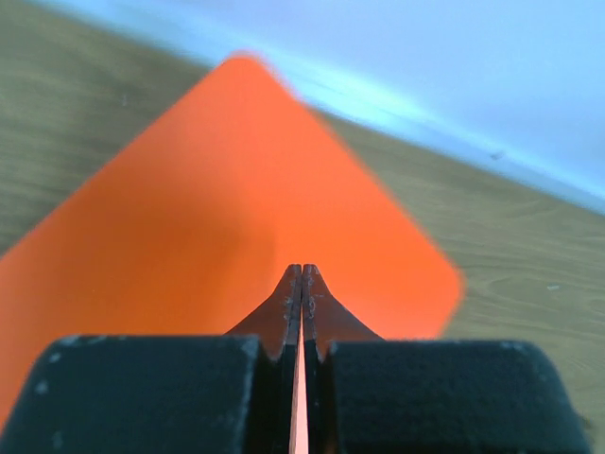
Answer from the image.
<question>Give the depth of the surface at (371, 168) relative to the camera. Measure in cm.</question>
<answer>approx. 30.7 centimeters</answer>
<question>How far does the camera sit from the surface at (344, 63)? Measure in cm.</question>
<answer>approx. 28.8 centimeters</answer>
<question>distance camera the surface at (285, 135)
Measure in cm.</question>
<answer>approx. 19.5 centimeters</answer>
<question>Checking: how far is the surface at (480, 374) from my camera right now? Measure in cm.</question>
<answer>approx. 3.2 centimeters</answer>
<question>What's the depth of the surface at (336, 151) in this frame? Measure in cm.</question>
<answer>approx. 20.9 centimeters</answer>
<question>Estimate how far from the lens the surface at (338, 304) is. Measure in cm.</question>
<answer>approx. 10.2 centimeters</answer>
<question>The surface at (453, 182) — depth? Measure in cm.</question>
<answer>approx. 34.1 centimeters</answer>
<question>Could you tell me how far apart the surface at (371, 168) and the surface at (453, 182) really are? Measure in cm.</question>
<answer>approx. 8.9 centimeters</answer>
